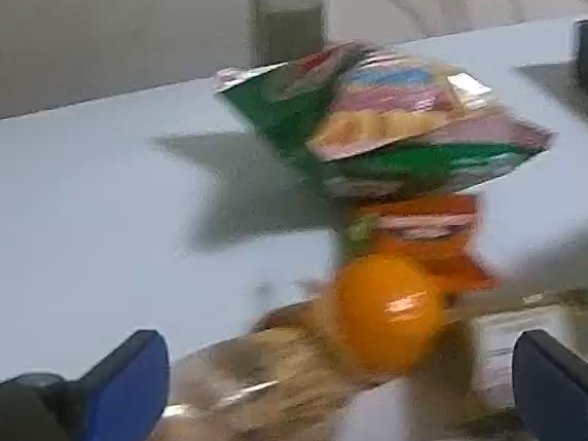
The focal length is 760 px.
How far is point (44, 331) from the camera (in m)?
0.278
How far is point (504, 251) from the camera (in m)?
0.328
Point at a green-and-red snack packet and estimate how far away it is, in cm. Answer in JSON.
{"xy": [371, 122], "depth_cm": 29.8}
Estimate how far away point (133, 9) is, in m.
0.541
